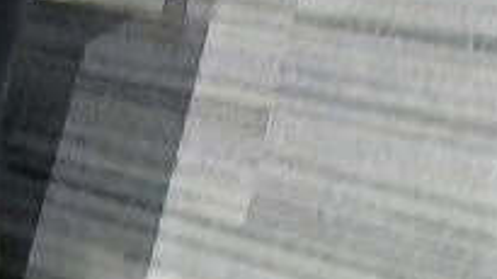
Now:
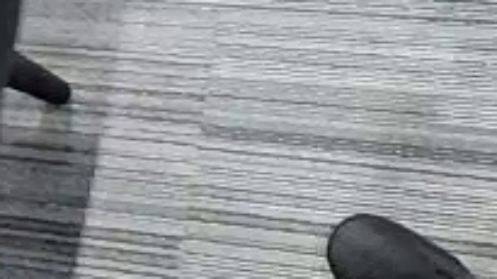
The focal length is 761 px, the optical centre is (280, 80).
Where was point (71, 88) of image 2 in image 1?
out of view
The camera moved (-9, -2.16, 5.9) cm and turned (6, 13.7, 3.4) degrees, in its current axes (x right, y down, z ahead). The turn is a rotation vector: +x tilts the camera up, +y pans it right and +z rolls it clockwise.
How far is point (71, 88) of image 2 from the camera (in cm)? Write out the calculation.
Same point in image 1: out of view, so can't triangulate
Depth by eye ≈ 67.2 cm
